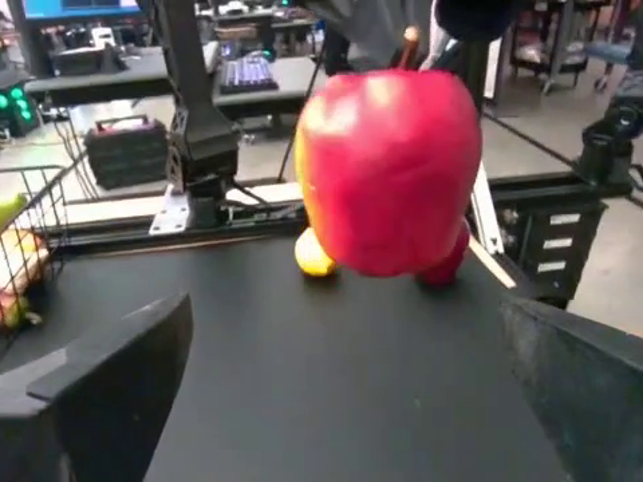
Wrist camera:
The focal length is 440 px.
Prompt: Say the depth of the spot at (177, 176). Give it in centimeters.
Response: ~58.4 centimeters.

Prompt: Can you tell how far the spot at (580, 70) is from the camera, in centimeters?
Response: ~450.3 centimeters.

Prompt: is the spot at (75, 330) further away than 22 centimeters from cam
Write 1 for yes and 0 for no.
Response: 1

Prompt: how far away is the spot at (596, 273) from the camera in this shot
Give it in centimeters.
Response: ~182.1 centimeters.

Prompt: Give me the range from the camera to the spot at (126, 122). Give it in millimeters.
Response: ~2949 millimeters.

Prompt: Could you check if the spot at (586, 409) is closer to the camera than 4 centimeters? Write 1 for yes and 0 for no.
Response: 0

